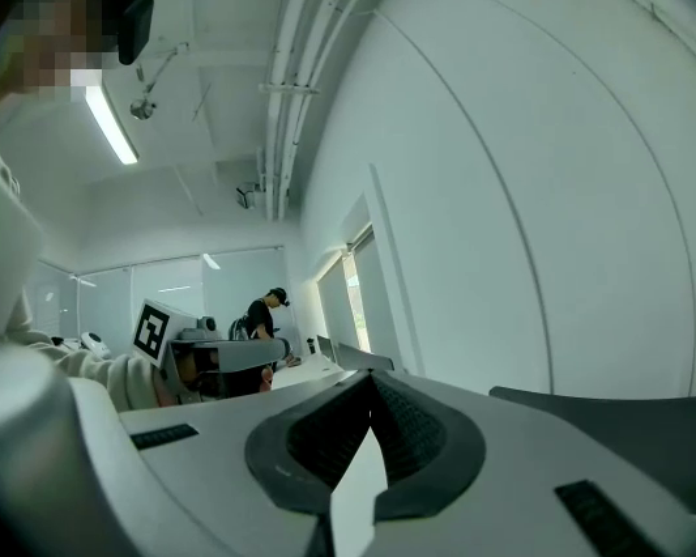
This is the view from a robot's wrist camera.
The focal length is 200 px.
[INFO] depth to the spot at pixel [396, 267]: 0.76 m
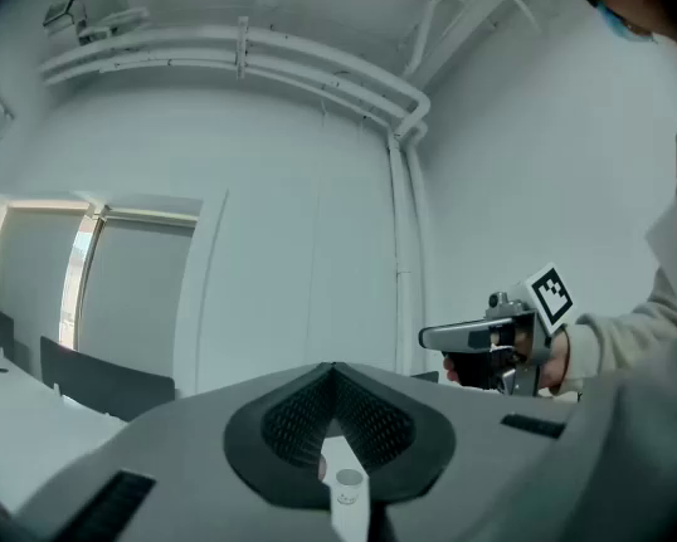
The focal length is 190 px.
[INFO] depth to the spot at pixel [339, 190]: 1.09 m
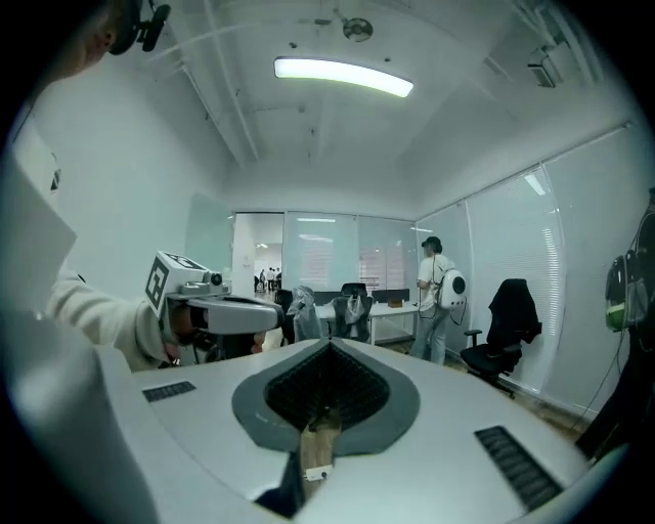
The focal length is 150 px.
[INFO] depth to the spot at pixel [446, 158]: 1.81 m
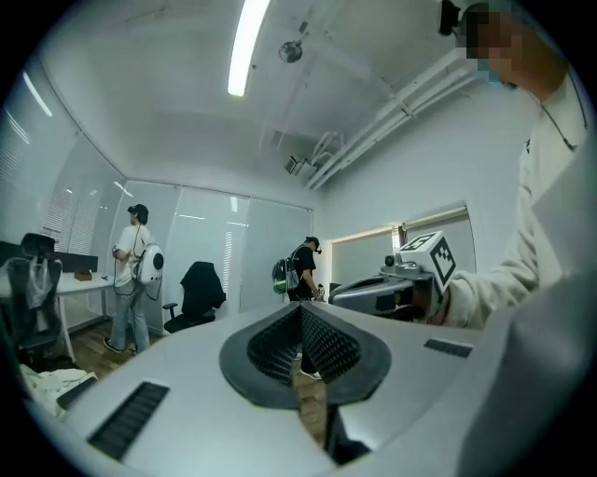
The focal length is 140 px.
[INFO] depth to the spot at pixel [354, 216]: 1.96 m
